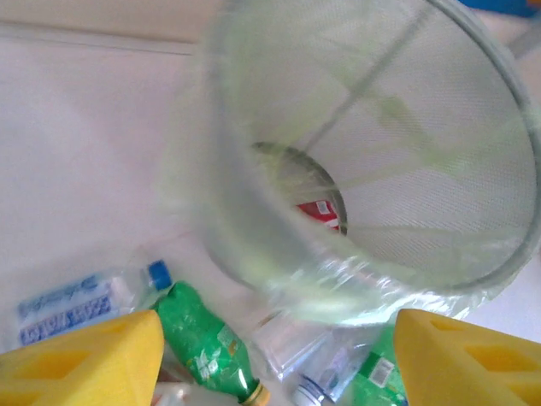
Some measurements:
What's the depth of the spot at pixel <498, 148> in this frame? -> around 28.4 cm
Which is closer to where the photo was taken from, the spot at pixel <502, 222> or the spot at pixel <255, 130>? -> the spot at pixel <502, 222>
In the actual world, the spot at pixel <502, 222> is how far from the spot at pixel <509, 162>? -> around 6.0 cm
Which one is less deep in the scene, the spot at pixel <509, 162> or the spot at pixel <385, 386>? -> the spot at pixel <509, 162>
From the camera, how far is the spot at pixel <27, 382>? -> around 5.9 cm
